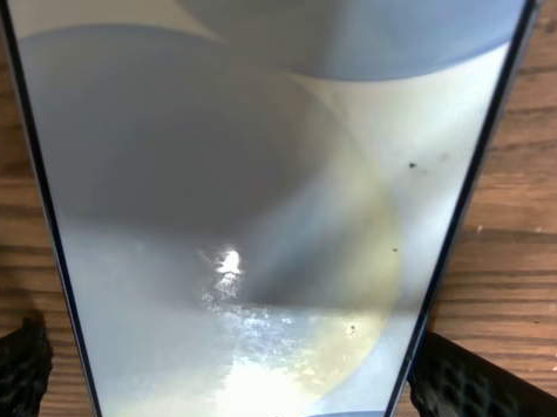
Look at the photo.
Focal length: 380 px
Work out how much the end effector should move sideways and vertically to point at the phone.
a: right: 0in, down: 2in
b: right: 0in, up: 2in
b
